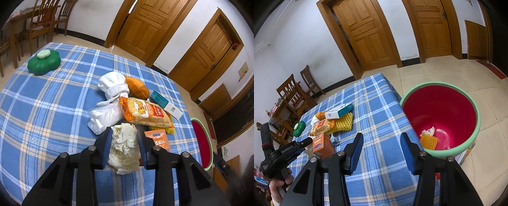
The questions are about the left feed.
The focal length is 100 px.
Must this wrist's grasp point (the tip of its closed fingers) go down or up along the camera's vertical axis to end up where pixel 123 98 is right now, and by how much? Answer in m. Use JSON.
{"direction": "up", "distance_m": 0.046}

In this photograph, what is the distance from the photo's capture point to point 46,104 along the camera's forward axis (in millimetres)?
130

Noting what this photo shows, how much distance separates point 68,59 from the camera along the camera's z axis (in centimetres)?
21.8

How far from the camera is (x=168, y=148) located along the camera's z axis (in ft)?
0.422

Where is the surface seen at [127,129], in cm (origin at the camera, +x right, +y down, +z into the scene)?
(0.2, 3.1, 11.7)

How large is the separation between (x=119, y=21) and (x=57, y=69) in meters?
1.743

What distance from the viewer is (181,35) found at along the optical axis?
110.4 cm

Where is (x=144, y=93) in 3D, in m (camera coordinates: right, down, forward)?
(0.035, -0.022, 0.185)

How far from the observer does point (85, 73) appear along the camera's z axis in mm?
212

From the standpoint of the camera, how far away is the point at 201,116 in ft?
5.690

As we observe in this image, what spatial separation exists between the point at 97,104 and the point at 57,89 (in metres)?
0.091

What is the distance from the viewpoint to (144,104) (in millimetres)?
157

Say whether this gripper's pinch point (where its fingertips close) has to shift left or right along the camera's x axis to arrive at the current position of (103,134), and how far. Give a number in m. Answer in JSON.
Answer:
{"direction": "left", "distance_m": 0.023}

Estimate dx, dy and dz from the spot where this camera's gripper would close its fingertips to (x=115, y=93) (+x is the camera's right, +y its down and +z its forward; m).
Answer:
(-0.018, -0.054, 0.034)

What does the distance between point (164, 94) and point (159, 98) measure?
11.5 centimetres

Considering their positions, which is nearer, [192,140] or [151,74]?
[192,140]

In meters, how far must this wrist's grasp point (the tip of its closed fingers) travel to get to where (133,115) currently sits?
0.022

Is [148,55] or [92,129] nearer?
[92,129]

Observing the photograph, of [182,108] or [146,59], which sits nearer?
[182,108]

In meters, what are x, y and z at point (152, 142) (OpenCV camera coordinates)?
(0.026, 0.037, 0.088)

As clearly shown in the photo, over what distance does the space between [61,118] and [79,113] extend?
0.033m

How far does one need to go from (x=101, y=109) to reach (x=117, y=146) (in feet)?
0.192

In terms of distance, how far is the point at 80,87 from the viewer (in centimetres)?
18.4

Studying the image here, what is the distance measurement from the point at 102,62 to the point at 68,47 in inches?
5.87

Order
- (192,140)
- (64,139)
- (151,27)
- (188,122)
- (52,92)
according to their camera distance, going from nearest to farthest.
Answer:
1. (64,139)
2. (52,92)
3. (192,140)
4. (188,122)
5. (151,27)

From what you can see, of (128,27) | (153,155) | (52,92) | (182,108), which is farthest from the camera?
(128,27)

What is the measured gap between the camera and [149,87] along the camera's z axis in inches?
11.19
